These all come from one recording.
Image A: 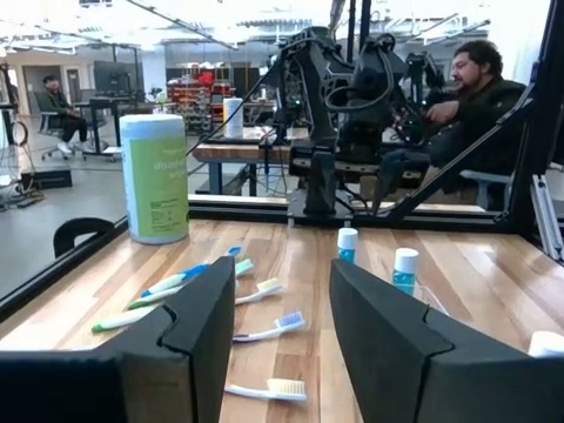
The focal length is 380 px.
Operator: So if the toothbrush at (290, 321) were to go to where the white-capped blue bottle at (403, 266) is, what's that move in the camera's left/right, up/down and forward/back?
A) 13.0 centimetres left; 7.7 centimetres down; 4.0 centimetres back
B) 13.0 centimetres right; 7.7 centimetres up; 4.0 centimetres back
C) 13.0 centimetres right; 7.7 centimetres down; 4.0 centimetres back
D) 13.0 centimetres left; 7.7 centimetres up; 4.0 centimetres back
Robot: B) 13.0 centimetres right; 7.7 centimetres up; 4.0 centimetres back
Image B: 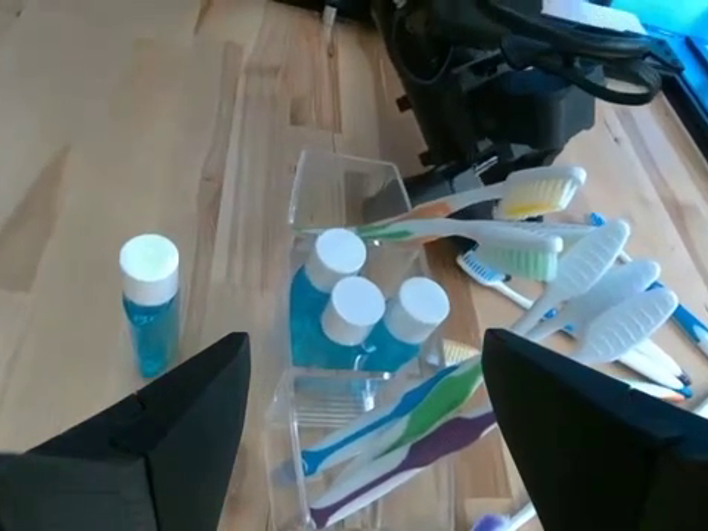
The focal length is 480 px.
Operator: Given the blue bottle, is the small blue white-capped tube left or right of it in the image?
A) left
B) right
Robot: A) left
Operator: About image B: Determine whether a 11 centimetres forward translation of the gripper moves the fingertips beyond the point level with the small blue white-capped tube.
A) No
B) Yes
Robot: B) Yes
